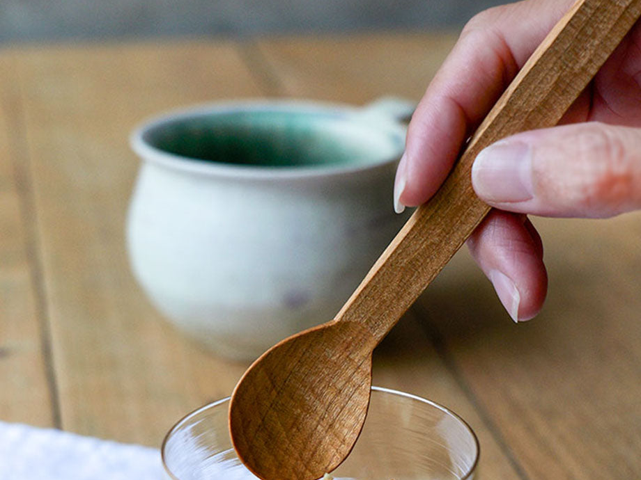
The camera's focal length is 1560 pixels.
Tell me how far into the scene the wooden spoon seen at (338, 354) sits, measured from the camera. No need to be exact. About 15 inches.
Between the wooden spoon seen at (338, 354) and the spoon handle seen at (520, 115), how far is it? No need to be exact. Around 3 inches, point to point.
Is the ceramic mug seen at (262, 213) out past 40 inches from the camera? No.
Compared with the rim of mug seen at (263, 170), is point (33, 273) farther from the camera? Yes.
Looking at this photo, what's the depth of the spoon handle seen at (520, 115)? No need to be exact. Somewhere near 15 inches.
